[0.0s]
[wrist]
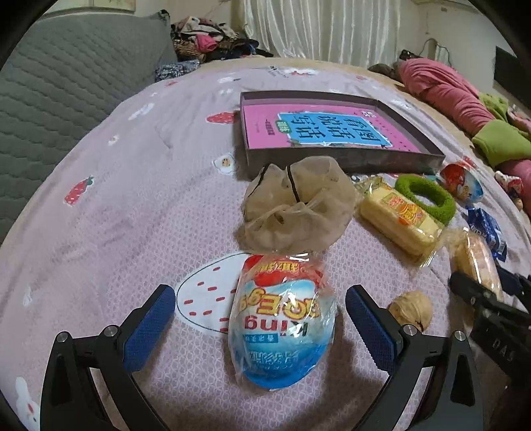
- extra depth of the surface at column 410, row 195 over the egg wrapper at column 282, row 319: 86 millimetres
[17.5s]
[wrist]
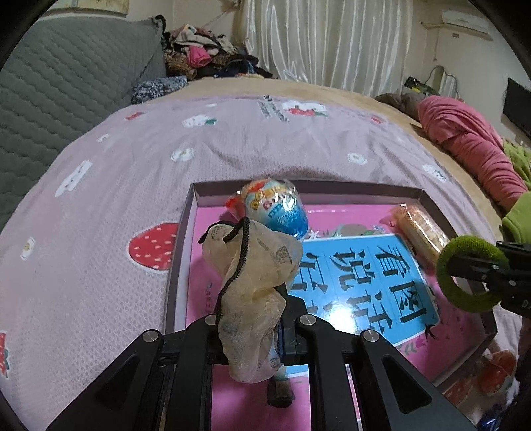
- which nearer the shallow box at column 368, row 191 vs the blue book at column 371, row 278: the blue book
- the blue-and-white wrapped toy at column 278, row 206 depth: 153 millimetres
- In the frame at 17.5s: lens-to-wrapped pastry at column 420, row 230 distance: 174 millimetres
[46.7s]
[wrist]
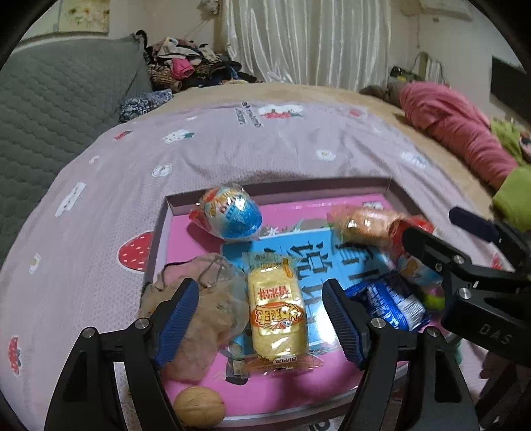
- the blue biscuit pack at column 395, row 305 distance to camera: 130 millimetres
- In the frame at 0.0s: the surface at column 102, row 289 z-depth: 120 millimetres
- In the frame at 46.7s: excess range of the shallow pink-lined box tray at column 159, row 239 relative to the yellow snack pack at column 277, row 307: 51 millimetres
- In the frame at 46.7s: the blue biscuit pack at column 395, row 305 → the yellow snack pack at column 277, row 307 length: 96 millimetres
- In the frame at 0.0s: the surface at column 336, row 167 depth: 132 millimetres
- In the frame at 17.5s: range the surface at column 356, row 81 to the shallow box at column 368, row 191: 2626 millimetres
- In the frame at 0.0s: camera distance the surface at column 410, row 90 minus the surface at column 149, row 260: 477 millimetres
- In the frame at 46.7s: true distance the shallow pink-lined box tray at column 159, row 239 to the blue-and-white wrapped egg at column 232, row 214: 80 millimetres
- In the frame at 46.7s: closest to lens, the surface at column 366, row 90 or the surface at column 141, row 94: the surface at column 141, row 94
